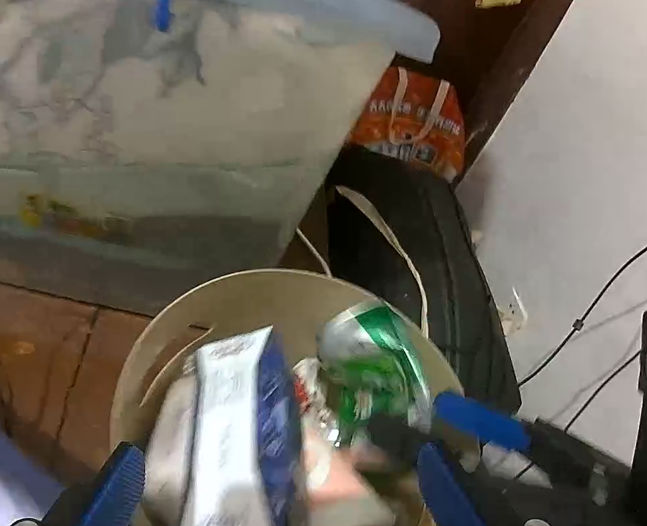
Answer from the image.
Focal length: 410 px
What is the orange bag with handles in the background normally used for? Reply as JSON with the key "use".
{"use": "carrying goods or shopping"}
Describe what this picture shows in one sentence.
Seen from above, a beige bin with a crushed green can and a blue and white package inside stands on a reddish-brown tiled floor, near a large translucent container, a black bag and an orange bag.
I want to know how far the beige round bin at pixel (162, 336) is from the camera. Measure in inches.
8.3 inches
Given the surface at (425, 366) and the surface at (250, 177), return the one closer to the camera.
the surface at (425, 366)
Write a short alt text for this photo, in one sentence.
A gripper with blue-padded fingers reaches over a round bin holding assorted rubbish.
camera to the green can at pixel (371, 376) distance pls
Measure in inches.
8.9 inches
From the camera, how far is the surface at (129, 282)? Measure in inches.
15.8 inches
